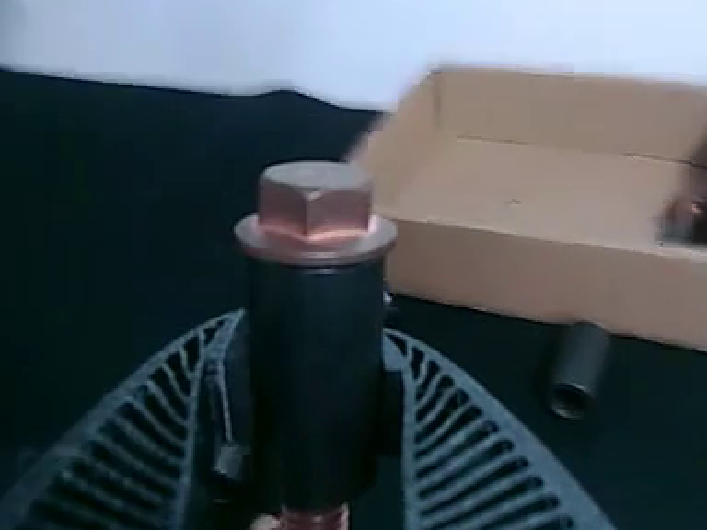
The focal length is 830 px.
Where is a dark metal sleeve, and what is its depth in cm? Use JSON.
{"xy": [582, 356], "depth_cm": 22.6}
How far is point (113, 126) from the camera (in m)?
0.413
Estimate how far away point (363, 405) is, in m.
0.117
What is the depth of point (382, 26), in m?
0.371
